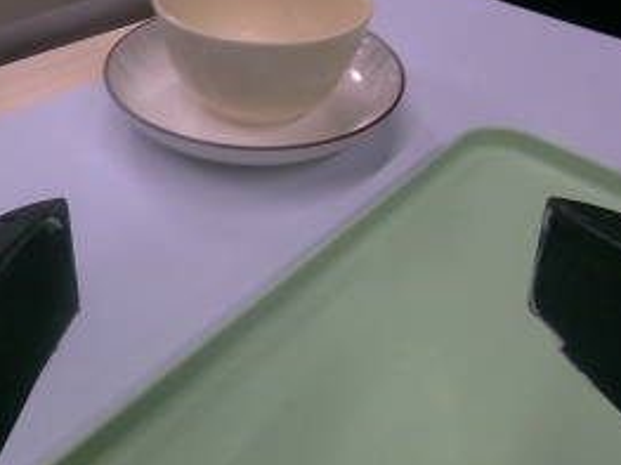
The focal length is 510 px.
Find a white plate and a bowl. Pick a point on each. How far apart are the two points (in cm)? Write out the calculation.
White plate: pixel (154, 97), depth ≈ 32.3 cm
Bowl: pixel (265, 17), depth ≈ 34.1 cm
Gap in the image plane ≈ 9.0 cm
Depth gap = 34.1 − 32.3 = 1.8 cm
Straight-line distance = √(gap in the image plane² + depth gap²) = √(9.0² + 1.8²) = 9.2 cm
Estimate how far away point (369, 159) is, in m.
0.296
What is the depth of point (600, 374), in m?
0.078
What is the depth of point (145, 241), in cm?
24.3
